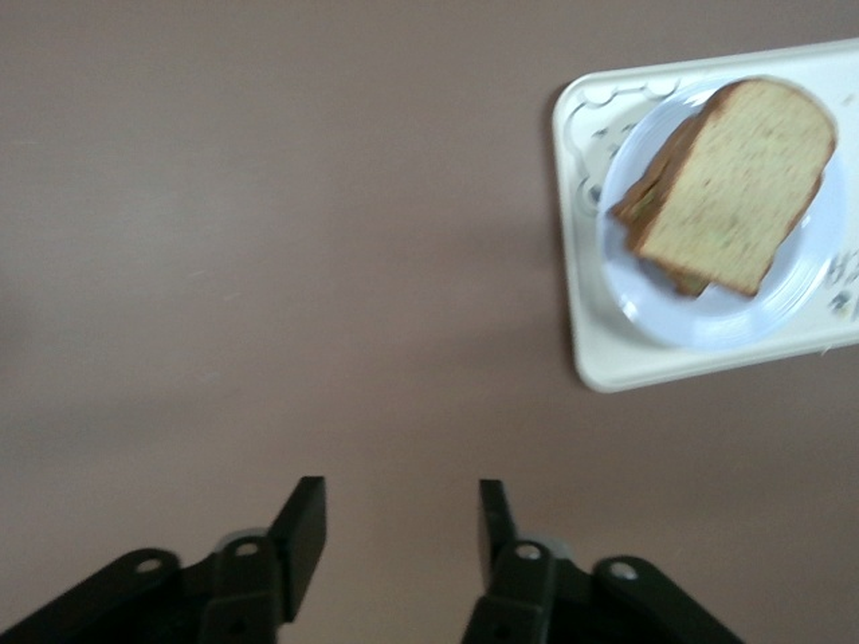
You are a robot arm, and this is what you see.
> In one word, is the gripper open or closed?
Open
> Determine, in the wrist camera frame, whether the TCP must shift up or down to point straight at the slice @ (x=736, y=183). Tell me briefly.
Up.
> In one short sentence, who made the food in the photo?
The photo can't tell us who made the food.
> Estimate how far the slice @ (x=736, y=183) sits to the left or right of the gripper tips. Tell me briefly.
Roughly 230 mm right.
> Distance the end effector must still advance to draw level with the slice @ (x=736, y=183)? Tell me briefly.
About 226 mm, forward only.
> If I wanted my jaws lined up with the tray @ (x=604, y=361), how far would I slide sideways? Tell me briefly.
Approximately 165 mm right.
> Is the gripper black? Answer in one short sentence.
Yes, the gripper is black.
